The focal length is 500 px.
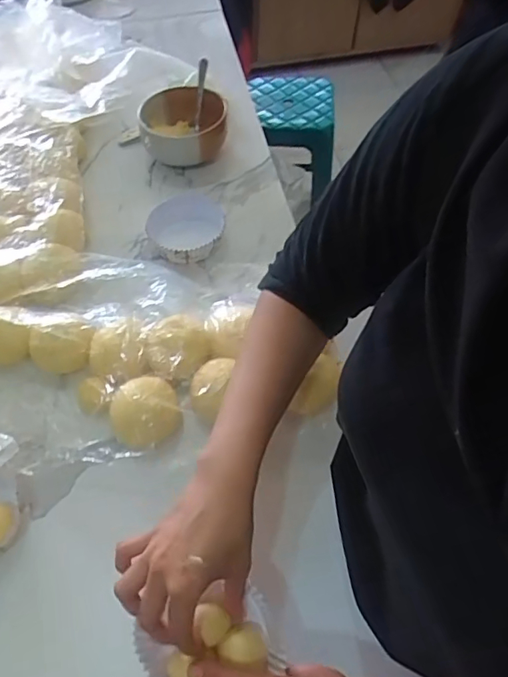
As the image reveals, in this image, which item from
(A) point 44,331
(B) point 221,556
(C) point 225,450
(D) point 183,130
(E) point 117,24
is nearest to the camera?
(B) point 221,556

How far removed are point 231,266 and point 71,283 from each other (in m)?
0.20

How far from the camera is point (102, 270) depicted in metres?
0.58

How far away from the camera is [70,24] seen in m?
0.87

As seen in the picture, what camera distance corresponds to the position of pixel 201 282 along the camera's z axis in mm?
609

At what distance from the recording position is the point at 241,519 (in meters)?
0.36

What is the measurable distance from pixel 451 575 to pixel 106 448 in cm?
31.2

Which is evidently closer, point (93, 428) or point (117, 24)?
point (93, 428)

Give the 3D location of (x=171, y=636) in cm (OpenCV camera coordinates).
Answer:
(-6.2, 21.7, 35.8)

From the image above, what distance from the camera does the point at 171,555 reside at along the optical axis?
338 mm

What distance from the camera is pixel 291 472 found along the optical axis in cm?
50.4

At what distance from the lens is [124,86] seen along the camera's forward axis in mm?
802

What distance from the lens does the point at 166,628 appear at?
1.180 ft

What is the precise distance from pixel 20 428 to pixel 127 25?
0.85 meters

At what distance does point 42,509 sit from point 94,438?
0.270 ft

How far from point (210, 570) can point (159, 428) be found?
169mm

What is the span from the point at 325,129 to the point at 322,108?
117mm

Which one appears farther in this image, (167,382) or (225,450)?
(167,382)

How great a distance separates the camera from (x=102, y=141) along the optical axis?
0.79m

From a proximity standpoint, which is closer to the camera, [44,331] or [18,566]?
[18,566]

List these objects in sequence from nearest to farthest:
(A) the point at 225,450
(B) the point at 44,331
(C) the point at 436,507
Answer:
1. (A) the point at 225,450
2. (C) the point at 436,507
3. (B) the point at 44,331

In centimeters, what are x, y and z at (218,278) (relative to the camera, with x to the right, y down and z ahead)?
(-4.7, -7.3, 62.4)

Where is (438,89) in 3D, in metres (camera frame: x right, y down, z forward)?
(0.085, -0.117, 0.252)
